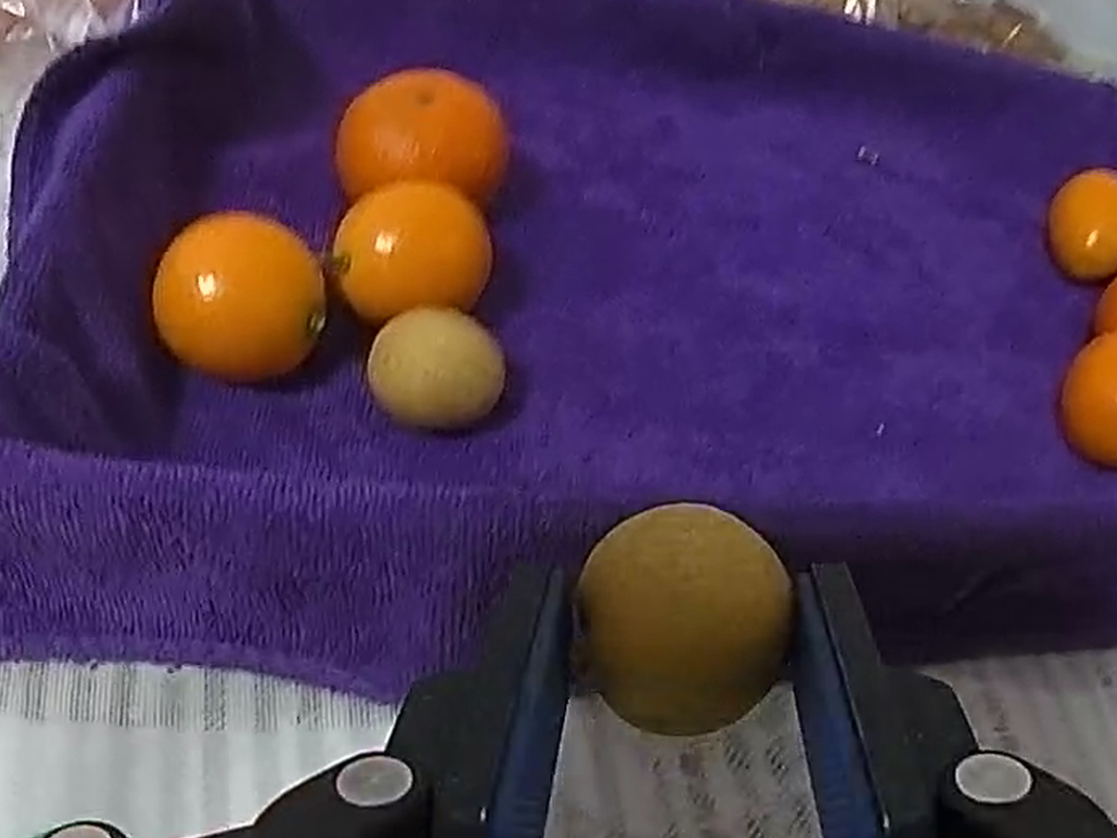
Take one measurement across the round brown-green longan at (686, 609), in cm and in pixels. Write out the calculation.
True size ≈ 2.9 cm
Edge pixels: (686, 504), (686, 737)
Size in pixels = 737 - 504 = 233 px
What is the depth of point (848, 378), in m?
0.234
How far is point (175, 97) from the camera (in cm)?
21.1
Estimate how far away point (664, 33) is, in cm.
30.5
